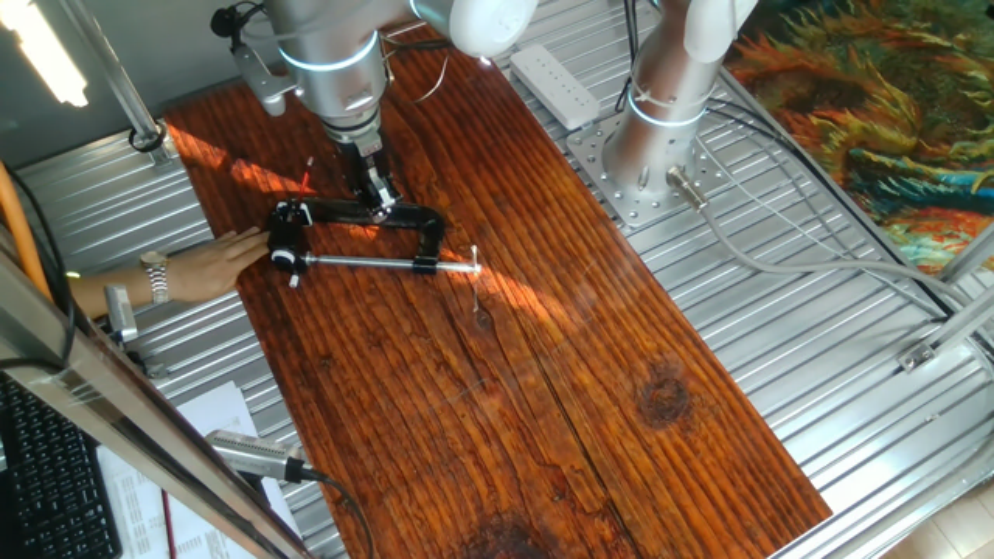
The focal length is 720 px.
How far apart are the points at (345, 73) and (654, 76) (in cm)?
50.9
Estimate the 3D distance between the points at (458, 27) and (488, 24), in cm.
2.7
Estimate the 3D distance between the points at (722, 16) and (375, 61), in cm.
47.0
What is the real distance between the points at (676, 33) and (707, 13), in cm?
6.5
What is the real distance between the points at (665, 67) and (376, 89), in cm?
45.8
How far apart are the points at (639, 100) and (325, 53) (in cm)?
56.7
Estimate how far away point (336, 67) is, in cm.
71.0
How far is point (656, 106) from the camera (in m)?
1.085
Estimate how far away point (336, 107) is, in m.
0.756
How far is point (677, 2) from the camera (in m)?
0.924
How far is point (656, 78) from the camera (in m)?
1.046
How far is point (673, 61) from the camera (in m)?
1.007
